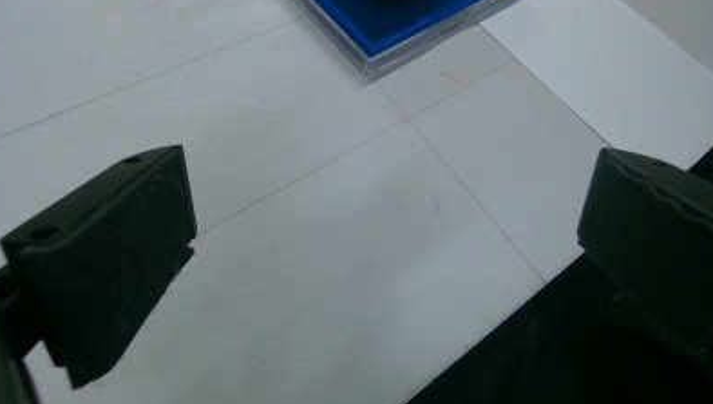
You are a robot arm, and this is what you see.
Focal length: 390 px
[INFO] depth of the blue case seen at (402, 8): 22.6cm
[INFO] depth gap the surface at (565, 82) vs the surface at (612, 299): 5.3cm
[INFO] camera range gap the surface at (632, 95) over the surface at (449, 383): 7.6cm
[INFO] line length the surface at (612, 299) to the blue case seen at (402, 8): 18.9cm
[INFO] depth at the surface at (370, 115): 21.2cm
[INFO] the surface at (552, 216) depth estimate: 19.8cm
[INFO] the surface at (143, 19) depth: 22.3cm
